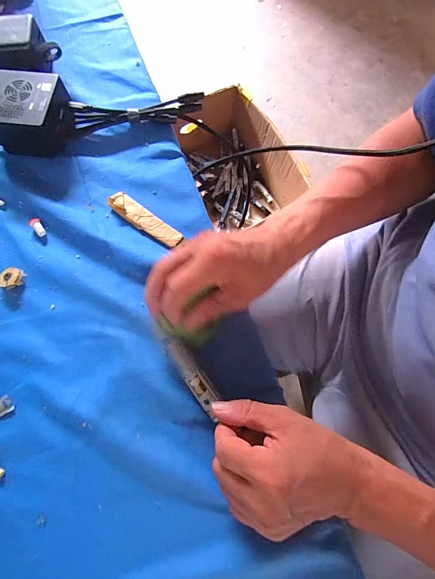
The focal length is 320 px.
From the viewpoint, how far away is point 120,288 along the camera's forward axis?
0.32 m

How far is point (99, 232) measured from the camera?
0.32 metres

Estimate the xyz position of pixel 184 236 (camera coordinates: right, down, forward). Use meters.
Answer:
(-0.037, -0.056, 0.334)

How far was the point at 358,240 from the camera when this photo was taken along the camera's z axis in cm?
40.4

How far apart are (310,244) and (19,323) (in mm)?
290

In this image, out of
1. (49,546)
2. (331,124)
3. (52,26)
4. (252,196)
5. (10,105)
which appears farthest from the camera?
(331,124)

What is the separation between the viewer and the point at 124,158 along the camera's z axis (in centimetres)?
35.7

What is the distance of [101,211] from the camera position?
1.112ft

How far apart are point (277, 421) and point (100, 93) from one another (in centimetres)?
41.4

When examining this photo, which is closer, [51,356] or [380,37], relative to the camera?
[51,356]

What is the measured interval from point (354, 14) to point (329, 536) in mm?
1591

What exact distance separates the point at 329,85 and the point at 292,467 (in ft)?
4.19

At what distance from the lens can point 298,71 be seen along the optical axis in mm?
1156

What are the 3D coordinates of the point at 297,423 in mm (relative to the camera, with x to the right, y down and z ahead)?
(61, 105, 255)

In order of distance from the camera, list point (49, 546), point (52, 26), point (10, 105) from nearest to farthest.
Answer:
point (49, 546)
point (10, 105)
point (52, 26)

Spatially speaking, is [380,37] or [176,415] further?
[380,37]

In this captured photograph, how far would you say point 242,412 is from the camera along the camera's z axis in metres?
0.26

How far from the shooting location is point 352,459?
24.7 cm

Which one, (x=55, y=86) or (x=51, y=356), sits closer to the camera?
(x=51, y=356)

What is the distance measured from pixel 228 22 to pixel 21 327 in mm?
1544

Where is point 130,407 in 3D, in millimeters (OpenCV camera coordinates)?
(-80, 107, 283)

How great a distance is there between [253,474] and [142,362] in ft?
0.44

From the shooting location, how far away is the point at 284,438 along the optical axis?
24.5 centimetres
